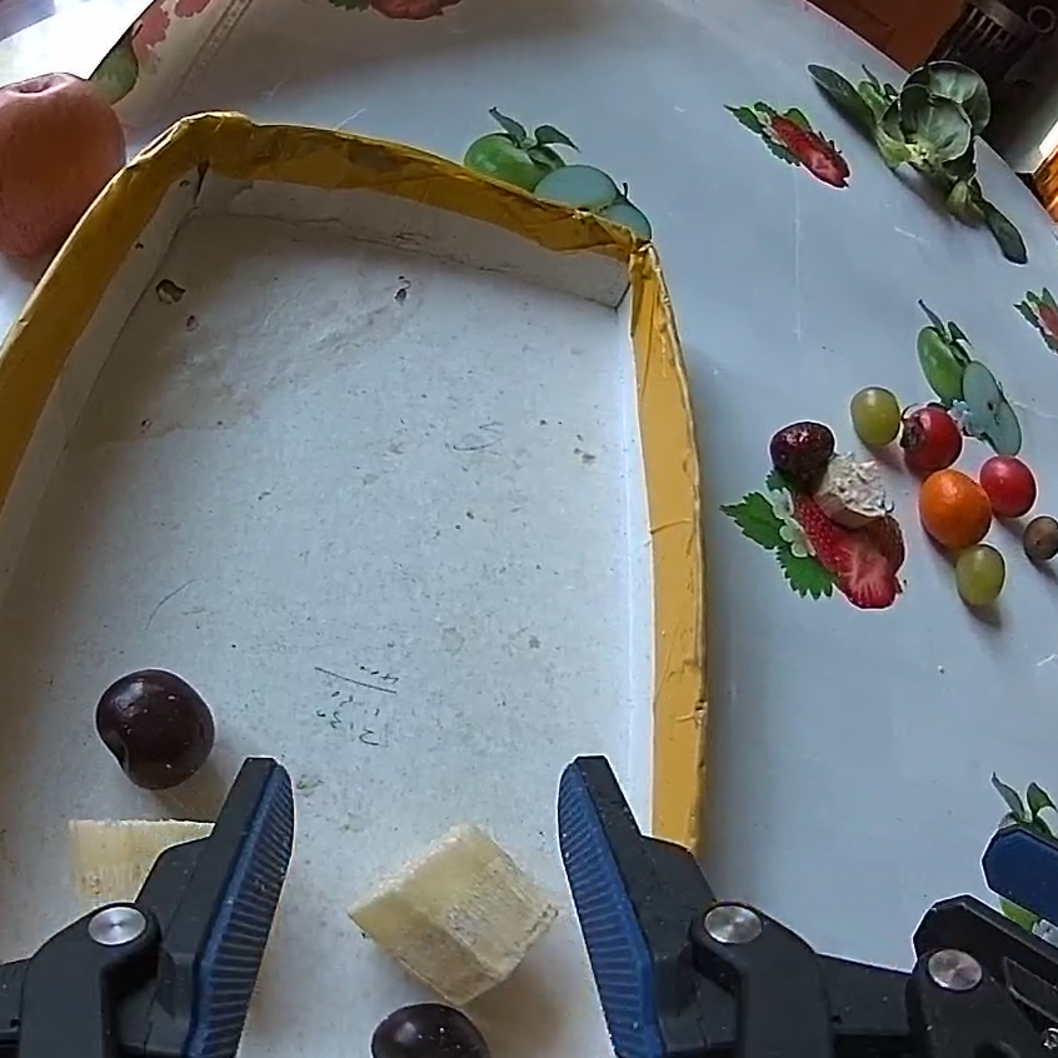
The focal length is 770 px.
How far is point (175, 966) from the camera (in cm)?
7.3
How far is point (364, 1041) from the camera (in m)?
0.161
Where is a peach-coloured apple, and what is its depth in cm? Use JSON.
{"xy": [40, 145], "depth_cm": 21.8}
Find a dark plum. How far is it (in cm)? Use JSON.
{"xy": [151, 720], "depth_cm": 16.5}
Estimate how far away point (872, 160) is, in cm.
39.6
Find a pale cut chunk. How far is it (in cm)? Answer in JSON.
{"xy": [458, 918], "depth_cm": 15.0}
